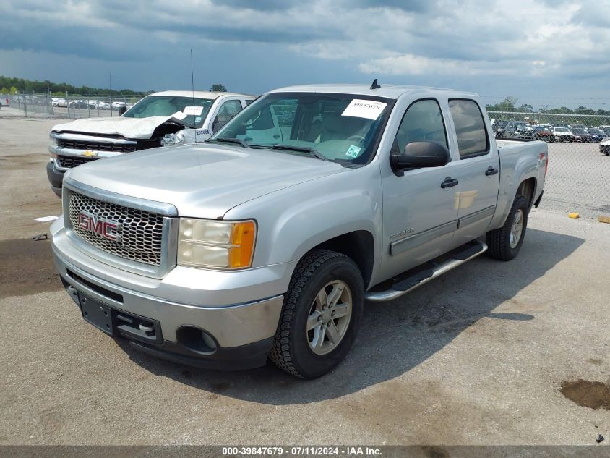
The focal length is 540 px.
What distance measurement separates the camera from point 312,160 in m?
3.73

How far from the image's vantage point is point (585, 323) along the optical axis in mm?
4588

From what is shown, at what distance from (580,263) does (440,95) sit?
3.14 m

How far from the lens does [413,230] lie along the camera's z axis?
13.3ft

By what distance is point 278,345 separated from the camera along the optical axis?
3115 mm

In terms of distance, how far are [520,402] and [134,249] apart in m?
2.47

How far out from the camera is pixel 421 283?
13.7ft

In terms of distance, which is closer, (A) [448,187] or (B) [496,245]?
(A) [448,187]

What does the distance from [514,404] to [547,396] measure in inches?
10.7

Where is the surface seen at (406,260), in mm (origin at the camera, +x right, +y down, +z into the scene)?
(784, 245, 4164)

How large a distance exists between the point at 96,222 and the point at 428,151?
2.18 meters

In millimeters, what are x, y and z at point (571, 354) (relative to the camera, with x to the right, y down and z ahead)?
(1961, 926, 3969)

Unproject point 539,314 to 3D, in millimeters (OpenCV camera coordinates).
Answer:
(2056, 747, 4725)

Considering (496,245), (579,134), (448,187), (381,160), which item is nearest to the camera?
(381,160)

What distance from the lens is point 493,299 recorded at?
5061 millimetres

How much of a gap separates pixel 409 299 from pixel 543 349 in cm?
124

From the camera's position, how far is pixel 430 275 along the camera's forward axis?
432cm

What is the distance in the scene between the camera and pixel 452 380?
3529mm

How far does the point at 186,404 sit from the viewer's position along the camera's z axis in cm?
311

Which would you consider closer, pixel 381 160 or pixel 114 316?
pixel 114 316

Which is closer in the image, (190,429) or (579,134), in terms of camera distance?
(190,429)

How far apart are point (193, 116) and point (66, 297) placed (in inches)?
176

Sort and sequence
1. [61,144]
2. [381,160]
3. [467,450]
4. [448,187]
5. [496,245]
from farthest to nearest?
[61,144]
[496,245]
[448,187]
[381,160]
[467,450]
